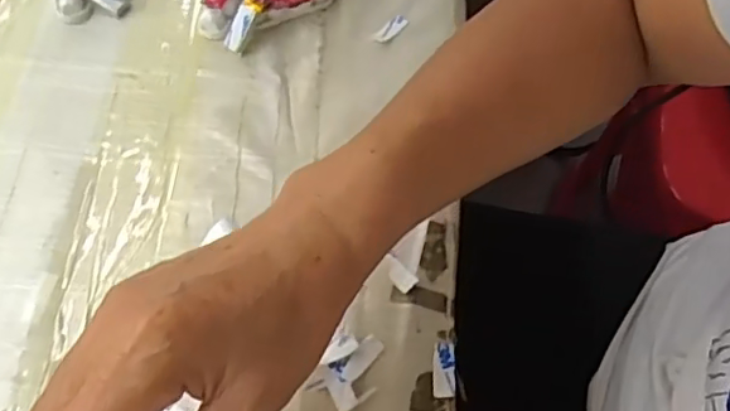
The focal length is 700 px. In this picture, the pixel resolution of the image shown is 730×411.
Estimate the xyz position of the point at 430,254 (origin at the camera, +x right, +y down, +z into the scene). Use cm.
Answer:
(3.5, 2.5, 37.2)

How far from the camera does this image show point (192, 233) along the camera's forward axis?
382 mm

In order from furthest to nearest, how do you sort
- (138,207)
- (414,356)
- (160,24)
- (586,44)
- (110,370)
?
(160,24), (138,207), (414,356), (586,44), (110,370)

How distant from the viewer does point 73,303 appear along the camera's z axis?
368 mm

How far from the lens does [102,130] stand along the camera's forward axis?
0.42m

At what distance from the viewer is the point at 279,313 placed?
248 mm

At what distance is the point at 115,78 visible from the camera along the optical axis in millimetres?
434

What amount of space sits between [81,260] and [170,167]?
69 millimetres

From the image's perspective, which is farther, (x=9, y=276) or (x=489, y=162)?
(x=9, y=276)

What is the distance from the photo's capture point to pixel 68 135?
1.357 feet

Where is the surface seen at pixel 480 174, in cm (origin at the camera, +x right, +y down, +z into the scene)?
(5.4, -1.5, 32.7)

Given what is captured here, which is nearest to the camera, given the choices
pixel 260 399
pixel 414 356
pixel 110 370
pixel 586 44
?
pixel 110 370

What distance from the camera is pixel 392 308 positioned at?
1.189ft

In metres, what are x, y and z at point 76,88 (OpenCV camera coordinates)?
(-0.174, -0.071, 0.430)

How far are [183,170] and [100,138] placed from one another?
5.6 cm

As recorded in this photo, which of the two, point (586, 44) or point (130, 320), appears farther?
point (586, 44)

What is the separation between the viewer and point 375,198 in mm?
280

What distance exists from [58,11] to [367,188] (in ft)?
0.92

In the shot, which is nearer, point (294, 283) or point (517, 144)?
point (294, 283)

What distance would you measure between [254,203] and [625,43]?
0.21m

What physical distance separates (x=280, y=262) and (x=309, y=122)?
0.559 ft

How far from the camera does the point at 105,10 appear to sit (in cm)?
45.6

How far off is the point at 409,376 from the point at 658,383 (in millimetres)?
148
